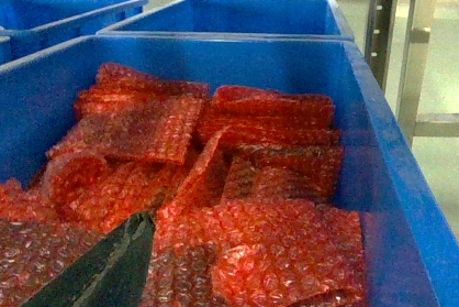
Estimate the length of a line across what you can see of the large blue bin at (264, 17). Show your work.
True size ≈ 34.2 cm
Edges: (141, 15), (345, 19)
Apparent size = √((345 − 141)² + (19 − 15)²) = 204 px
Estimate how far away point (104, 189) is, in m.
0.339
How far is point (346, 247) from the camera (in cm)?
27.6
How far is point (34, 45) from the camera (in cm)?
60.4
